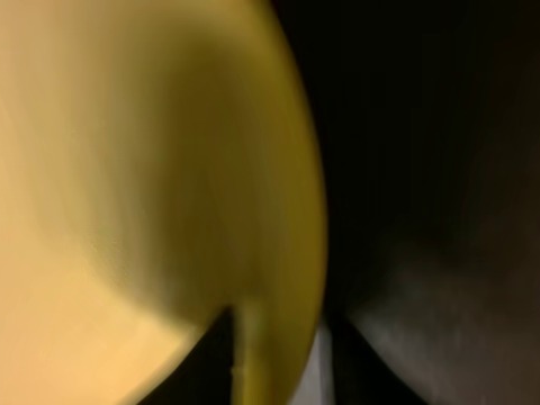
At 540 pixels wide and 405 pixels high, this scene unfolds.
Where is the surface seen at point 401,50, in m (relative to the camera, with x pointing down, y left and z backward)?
(-0.035, -0.030, -0.083)

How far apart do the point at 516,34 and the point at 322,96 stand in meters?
0.045

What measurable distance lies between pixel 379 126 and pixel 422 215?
0.025 metres

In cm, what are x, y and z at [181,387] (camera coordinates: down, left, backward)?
(2.9, 1.4, -5.7)

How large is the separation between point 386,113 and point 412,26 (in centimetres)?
2.0

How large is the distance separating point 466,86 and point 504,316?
0.203 ft

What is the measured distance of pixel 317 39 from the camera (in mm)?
83

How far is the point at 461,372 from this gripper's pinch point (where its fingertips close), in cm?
5.5

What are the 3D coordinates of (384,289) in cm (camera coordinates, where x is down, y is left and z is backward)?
(2.3, -3.1, -9.7)

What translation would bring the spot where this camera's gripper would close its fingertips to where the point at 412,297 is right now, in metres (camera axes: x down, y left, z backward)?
(-0.009, -0.037, -0.002)

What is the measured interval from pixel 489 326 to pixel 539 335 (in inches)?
0.55

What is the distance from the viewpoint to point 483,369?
10.1cm

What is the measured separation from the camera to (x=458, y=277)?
95 mm

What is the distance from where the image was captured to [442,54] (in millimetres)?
83

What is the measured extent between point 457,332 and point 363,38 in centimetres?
8.0

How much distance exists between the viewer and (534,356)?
0.099 m

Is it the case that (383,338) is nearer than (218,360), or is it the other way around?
(218,360)

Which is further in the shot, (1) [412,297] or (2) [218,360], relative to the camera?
(1) [412,297]

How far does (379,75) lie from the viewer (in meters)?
0.085

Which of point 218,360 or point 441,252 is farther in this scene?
point 441,252

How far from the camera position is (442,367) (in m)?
0.101

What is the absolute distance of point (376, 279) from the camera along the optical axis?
0.317 feet

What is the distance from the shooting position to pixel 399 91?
0.085 meters
